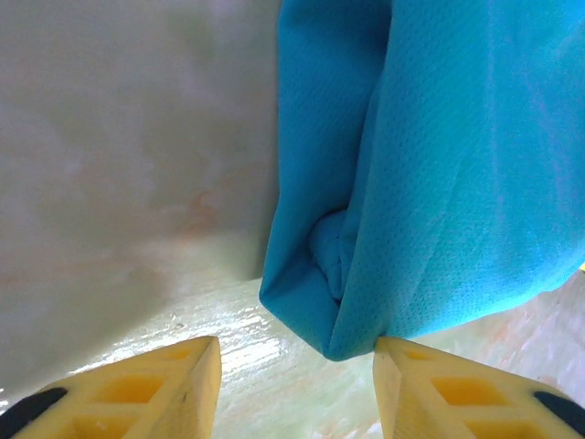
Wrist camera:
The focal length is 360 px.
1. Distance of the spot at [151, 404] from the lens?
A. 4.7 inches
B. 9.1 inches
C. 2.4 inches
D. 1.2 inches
C.
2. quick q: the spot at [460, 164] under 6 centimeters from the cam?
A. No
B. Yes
A.
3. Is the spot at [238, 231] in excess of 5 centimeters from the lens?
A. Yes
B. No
A.
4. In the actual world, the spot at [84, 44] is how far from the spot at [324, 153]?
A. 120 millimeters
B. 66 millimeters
B.
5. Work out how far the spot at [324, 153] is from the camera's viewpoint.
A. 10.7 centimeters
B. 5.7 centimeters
A.
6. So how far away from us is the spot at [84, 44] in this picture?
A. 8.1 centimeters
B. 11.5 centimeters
A.
